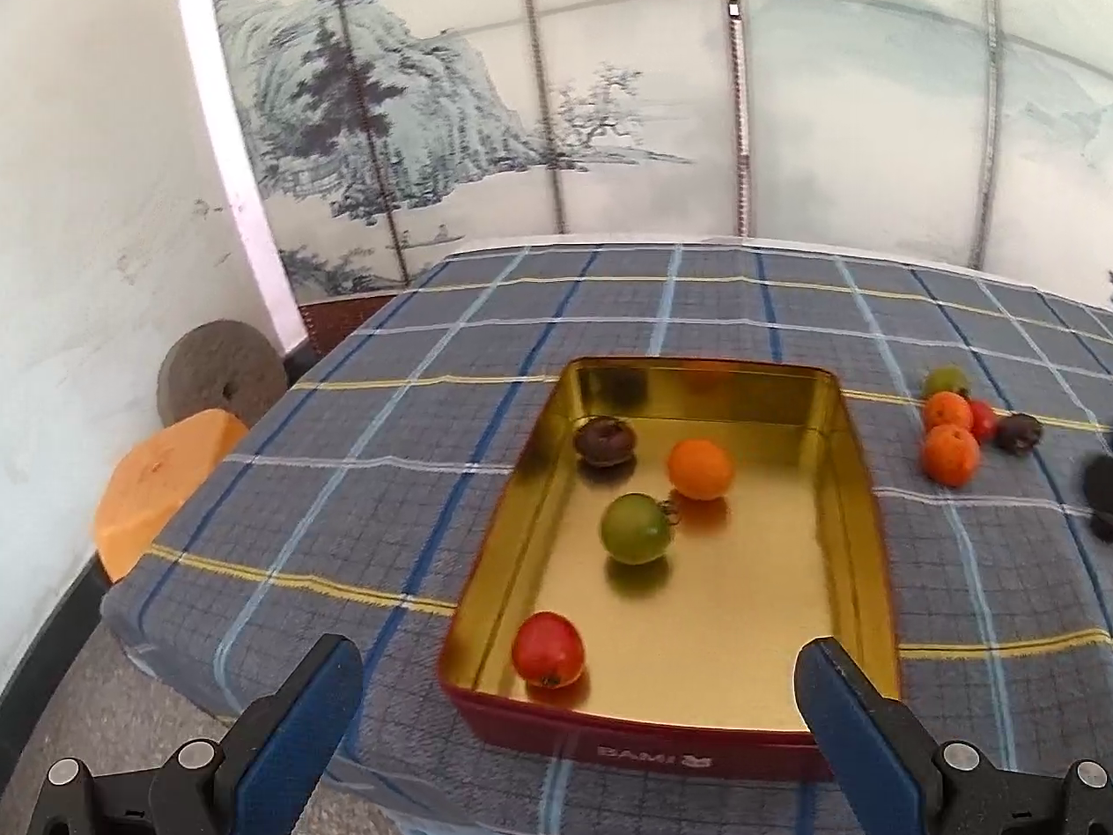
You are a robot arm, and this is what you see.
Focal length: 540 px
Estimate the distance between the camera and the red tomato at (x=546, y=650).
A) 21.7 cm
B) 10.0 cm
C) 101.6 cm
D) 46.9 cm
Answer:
A) 21.7 cm
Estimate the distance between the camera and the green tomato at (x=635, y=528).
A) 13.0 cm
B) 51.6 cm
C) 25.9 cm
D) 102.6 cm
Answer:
C) 25.9 cm
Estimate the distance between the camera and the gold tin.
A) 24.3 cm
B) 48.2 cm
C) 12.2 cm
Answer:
A) 24.3 cm
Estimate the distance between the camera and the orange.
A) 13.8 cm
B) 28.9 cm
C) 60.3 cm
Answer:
B) 28.9 cm
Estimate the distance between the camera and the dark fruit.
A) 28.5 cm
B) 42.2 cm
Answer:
A) 28.5 cm
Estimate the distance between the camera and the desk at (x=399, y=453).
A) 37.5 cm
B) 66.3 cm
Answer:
A) 37.5 cm
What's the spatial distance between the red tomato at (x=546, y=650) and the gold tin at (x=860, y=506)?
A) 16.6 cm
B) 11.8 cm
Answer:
A) 16.6 cm
